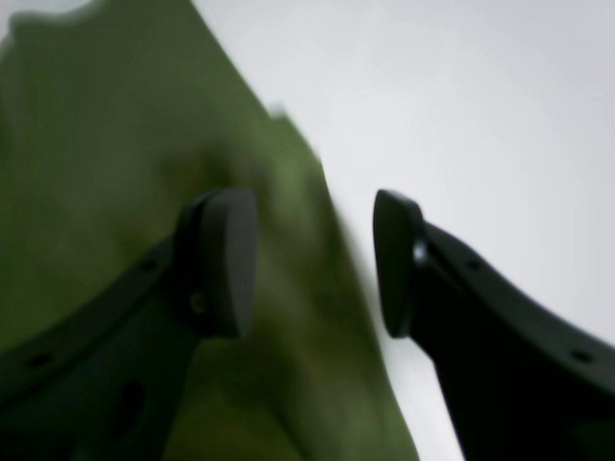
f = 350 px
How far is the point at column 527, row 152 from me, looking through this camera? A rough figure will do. 18 cm
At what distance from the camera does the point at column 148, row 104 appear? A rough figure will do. 18 cm
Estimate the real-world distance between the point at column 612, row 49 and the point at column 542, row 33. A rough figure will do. 4 cm
